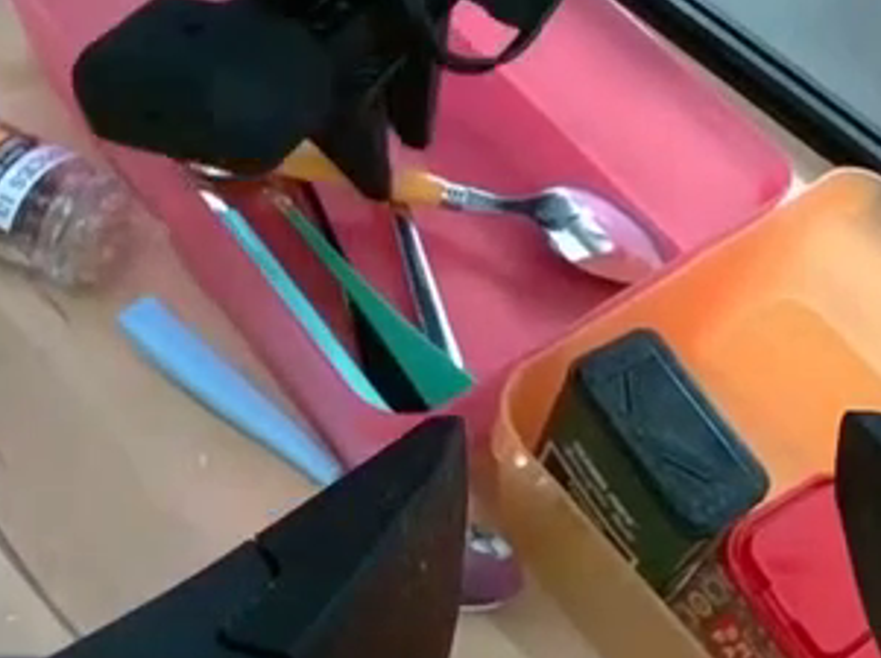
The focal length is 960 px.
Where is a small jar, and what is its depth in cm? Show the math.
Position in the image: (19, 194)
Edges: (3, 255), (51, 146)
Span in pixels = sqrt((51 - 3)**2 + (255 - 146)**2) = 119 px
Real span ~ 3.8 cm
Distance = focal length * real span / span in pixels = 960 * 3.8 / 119 = 30.7 cm
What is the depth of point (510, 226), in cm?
38.8
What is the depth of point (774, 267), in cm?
37.9
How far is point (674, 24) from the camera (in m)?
0.480
